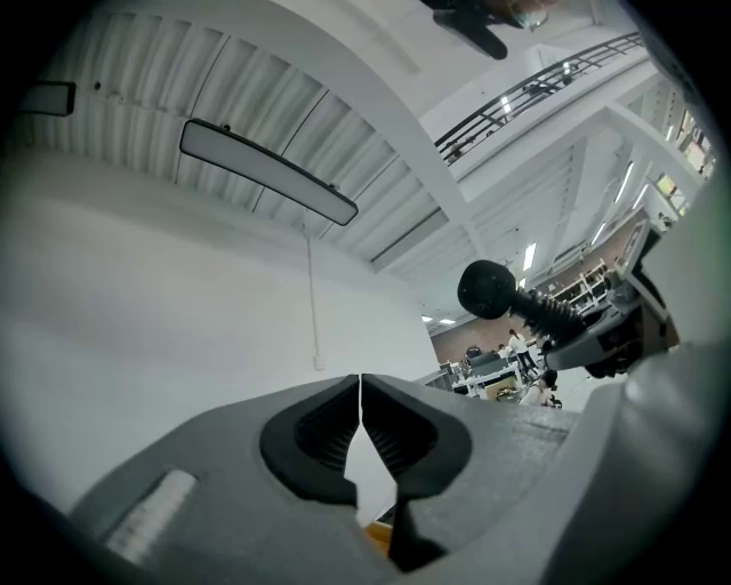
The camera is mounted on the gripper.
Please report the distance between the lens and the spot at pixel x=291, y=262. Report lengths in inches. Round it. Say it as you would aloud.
Fifty-three inches.
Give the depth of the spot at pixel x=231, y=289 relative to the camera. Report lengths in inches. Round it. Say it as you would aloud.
Thirty-five inches.
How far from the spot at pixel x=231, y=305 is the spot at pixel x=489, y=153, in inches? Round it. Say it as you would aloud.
Ninety-eight inches.
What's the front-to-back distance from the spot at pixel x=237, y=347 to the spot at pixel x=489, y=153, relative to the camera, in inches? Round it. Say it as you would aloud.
Seventeen inches.
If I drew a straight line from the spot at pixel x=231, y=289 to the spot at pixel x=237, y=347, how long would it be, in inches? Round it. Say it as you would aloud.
Fourteen inches.
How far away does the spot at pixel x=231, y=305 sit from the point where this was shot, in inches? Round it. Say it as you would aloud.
Thirty-three inches.
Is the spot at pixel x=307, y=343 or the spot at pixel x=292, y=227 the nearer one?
The spot at pixel x=307, y=343.
